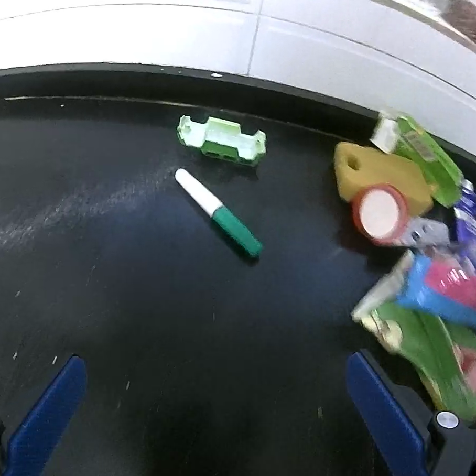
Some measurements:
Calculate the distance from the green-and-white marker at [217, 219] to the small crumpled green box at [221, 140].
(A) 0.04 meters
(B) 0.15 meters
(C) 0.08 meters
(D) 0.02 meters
(C)
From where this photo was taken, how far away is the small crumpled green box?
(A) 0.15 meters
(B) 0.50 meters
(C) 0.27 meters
(C)
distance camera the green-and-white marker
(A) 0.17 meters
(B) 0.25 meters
(B)
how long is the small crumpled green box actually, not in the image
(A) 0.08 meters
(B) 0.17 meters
(A)
